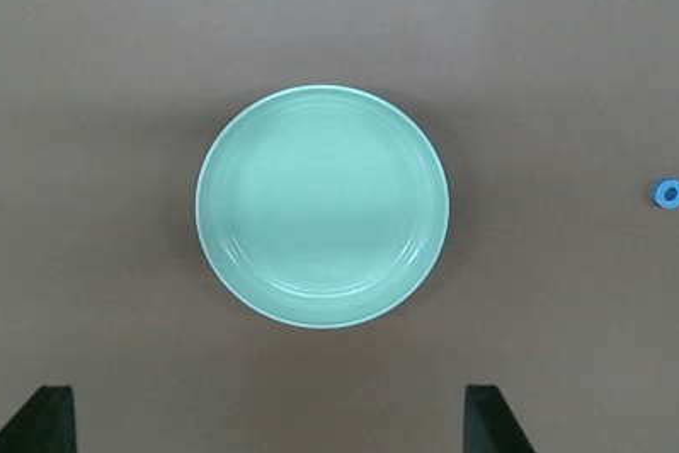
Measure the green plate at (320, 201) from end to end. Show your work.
True size ≈ 19.7 cm
Opposite edges: (196, 206), (448, 206)
Size in pixels = 448 - 196 = 252 px
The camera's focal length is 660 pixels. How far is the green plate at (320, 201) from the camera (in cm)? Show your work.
Depth = focal length × true size / size in pixels = 660 × 19.7 / 252 = 51.6 cm
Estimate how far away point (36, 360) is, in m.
0.57
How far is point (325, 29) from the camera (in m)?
0.51
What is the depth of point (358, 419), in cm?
58.1
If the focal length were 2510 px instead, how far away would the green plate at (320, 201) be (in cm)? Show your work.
Depth = focal length × true size / size in pixels = 2510 × 19.7 / 252 = 196.2 cm
